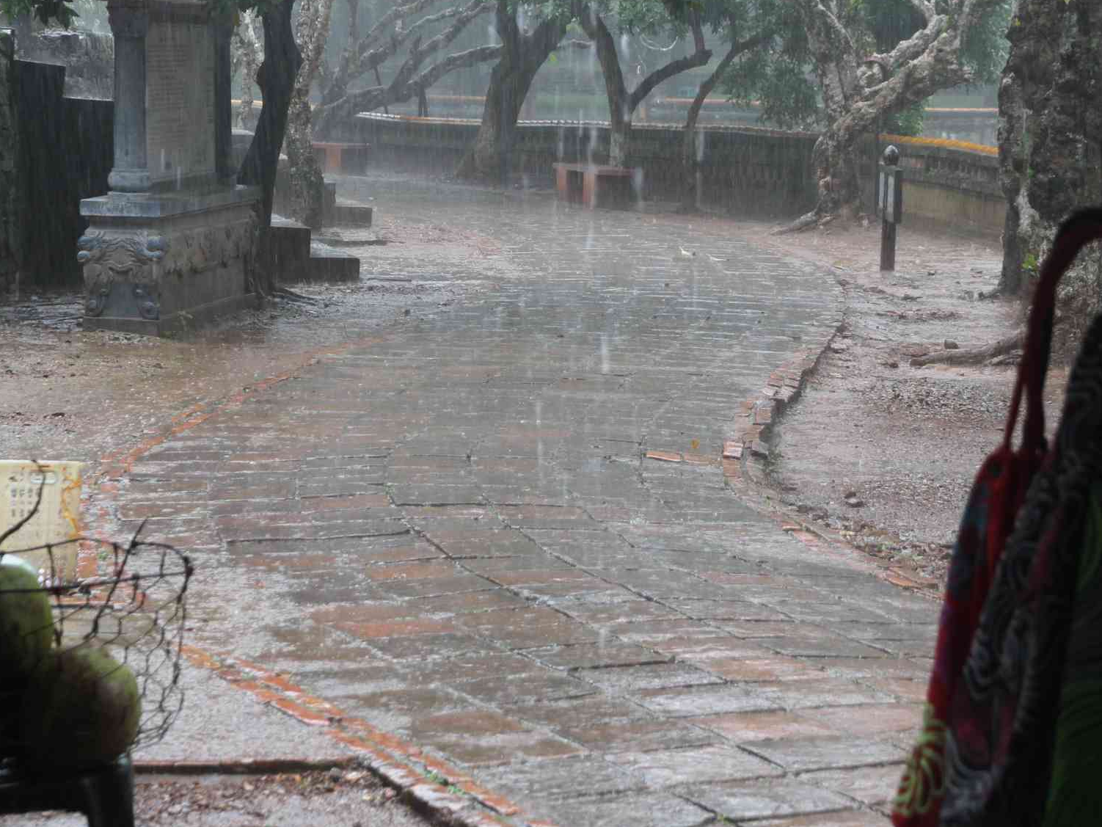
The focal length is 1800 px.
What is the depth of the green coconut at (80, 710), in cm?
318.2
